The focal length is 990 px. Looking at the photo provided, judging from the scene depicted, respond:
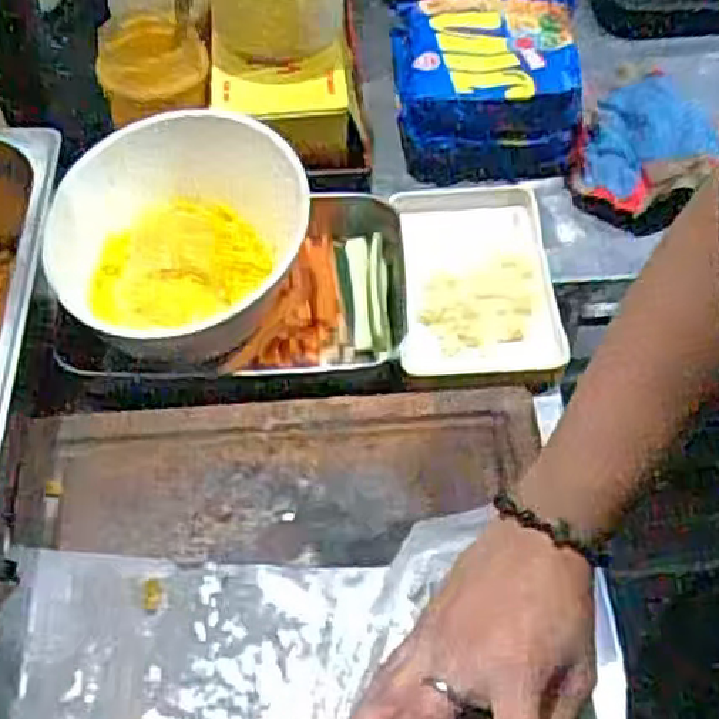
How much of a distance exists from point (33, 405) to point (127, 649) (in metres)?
0.162

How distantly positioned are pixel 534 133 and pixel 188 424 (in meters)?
0.350

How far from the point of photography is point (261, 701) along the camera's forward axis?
19.97 inches

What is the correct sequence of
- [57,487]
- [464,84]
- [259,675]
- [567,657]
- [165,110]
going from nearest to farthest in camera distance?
[567,657] < [259,675] < [57,487] < [165,110] < [464,84]

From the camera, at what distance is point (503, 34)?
771 millimetres

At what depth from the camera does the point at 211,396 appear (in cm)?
61.5

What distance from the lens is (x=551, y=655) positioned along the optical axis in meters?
0.447

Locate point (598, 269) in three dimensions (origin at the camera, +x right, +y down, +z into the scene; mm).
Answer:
(170, -65, 706)

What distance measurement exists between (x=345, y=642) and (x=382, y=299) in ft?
0.814

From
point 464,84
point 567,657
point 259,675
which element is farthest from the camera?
point 464,84

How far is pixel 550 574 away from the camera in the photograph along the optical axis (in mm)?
468

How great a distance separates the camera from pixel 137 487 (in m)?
0.576

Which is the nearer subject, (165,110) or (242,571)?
(242,571)

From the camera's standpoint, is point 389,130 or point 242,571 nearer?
point 242,571

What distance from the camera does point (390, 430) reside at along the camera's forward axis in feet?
1.942

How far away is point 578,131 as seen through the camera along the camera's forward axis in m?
0.744

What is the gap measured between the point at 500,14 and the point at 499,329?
0.285 m

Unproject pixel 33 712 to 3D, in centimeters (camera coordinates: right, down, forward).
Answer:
(-16.1, 17.3, 50.1)

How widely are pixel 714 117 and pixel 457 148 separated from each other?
8.23 inches

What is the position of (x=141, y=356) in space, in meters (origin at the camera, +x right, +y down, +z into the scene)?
(-0.137, -0.002, 0.620)

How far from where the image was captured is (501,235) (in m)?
0.729

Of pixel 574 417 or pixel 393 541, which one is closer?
pixel 574 417

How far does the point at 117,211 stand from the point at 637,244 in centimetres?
37.2
